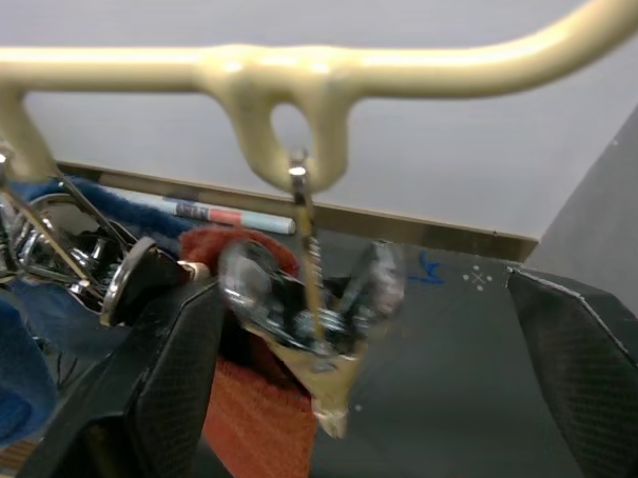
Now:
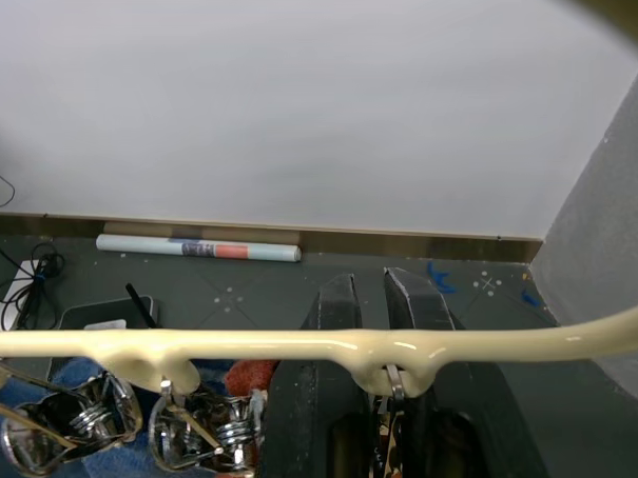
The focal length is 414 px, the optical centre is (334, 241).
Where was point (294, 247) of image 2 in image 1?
[289, 220]
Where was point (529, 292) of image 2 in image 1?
hidden
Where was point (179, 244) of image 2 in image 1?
[174, 204]
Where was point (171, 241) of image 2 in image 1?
[166, 200]
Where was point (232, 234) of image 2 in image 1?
[228, 199]
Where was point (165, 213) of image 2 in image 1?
[162, 170]
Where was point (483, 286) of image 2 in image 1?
[473, 280]
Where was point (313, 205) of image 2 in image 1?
hidden
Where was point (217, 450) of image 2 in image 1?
moved
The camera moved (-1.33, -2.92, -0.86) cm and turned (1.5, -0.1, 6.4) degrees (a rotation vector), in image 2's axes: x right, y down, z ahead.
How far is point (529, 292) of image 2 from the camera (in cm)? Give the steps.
Match in image 1: hidden, so can't triangulate
Depth ≈ 98.0 cm
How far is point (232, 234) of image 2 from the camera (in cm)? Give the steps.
Match in image 1: (228, 199)
Lens distortion: small
Without the rotation = (228, 199) rotated by (-1.5, 0.1, -6.4) degrees = (226, 222)
Parallax in y = 222 - 234 = -12 px
Pixels from centre = 222 - 241 = -19 px
Depth = (focal length · move down - pixels from centre · move ahead) / parallax = (414 · (-2.92) - (-19) · (-0.86)) / (-12) = (-1208.88 - 16.34) / (-12) = -1225.22 / (-12) = 102.1 cm
